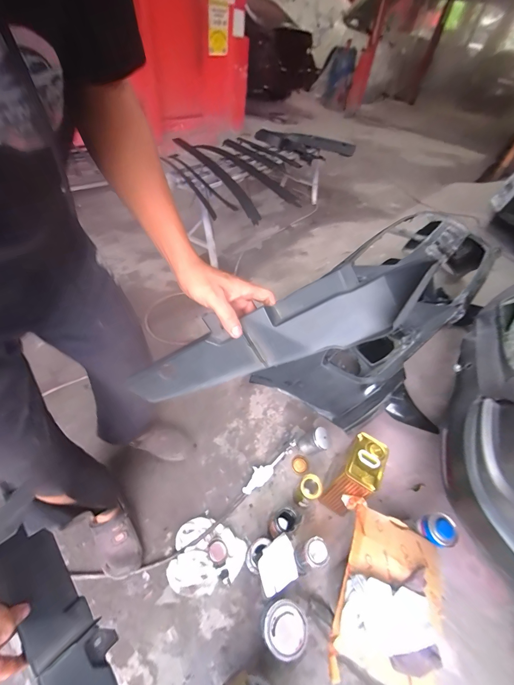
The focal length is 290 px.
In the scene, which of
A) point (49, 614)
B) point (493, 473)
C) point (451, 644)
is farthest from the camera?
point (451, 644)

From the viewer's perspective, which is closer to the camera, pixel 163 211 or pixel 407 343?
pixel 163 211

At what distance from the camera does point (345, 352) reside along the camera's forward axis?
1.257 meters

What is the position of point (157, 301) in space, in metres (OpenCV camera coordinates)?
(-0.591, -0.246, 1.748)

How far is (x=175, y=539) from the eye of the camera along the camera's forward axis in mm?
885

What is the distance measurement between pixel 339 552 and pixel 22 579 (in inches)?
33.04

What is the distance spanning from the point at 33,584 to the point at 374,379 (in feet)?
3.399

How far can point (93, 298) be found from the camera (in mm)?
518

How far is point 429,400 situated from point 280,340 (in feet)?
4.200

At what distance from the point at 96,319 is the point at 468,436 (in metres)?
0.861

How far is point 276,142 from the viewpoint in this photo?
2329 millimetres

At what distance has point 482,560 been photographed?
3.088 ft

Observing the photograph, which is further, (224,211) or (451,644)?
(224,211)

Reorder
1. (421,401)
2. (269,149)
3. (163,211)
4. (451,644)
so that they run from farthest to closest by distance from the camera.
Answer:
(269,149) → (421,401) → (451,644) → (163,211)

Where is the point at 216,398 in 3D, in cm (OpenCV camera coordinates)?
(-17.0, 23.8, 124.2)

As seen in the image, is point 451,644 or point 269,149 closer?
point 451,644

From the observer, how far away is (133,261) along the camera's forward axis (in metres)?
1.738

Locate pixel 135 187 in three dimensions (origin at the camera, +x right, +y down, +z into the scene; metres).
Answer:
(-0.161, -0.205, 0.388)

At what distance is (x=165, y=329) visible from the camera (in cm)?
171.7

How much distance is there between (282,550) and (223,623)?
24.8cm

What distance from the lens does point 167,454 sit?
3.491ft

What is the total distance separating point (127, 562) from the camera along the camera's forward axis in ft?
2.685

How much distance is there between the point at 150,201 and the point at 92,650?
68.2cm
